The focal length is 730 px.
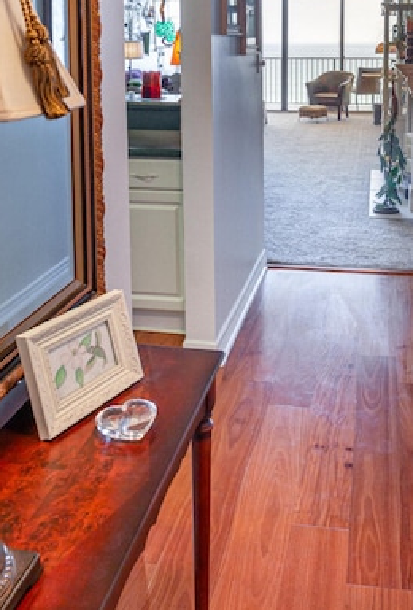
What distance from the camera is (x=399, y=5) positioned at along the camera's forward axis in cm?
610

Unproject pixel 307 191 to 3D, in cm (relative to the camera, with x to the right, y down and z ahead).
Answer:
(97, -110, 685)

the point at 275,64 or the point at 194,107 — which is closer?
the point at 194,107

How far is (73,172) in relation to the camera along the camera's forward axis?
166cm

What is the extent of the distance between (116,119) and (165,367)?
0.71 m

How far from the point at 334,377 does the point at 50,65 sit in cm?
252

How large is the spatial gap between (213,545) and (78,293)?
34.8 inches

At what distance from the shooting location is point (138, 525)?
1134mm

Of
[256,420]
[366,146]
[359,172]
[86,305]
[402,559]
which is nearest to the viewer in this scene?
[86,305]

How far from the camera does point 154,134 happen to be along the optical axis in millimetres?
3483

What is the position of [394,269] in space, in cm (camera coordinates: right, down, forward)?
(119, -23, 452)

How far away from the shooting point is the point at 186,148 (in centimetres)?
310

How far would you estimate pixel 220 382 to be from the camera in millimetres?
3146

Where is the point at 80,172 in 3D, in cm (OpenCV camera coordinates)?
(-29, -31, 168)

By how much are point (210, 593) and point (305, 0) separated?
1381 cm

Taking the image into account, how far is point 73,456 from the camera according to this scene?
131cm

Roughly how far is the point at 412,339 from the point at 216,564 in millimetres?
1795

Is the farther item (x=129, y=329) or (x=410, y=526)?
(x=410, y=526)

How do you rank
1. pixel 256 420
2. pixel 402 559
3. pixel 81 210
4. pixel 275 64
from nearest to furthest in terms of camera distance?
pixel 81 210
pixel 402 559
pixel 256 420
pixel 275 64

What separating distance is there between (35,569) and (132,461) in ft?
0.94

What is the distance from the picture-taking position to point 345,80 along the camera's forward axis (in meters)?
12.9

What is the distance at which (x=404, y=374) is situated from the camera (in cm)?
317

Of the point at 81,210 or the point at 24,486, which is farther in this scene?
the point at 81,210
